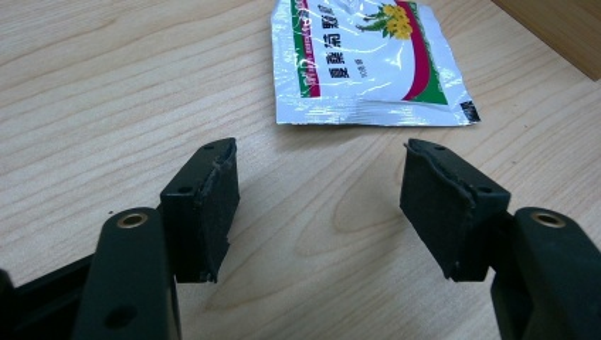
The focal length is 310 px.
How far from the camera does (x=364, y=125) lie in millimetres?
124

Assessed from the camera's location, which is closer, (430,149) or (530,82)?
(430,149)

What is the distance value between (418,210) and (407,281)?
0.03 m

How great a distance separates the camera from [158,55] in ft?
0.43

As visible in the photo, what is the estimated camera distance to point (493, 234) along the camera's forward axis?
63 mm

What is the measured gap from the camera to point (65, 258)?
0.09 meters

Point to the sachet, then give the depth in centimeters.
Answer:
(369, 60), 12.5 centimeters

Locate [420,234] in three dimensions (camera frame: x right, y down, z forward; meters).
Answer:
(0.033, 0.018, 0.086)

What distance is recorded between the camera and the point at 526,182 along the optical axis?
11.8cm

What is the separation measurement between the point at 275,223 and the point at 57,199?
7.3 centimetres

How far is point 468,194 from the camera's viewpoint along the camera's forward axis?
0.06 metres

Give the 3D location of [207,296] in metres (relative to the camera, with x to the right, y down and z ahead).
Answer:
(-0.028, 0.039, 0.093)

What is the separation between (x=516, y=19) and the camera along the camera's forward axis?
0.16 meters

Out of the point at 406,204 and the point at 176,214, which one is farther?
the point at 406,204

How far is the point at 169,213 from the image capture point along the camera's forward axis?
0.07m

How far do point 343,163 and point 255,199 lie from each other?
3.5cm

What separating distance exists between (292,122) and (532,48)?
12.9 centimetres
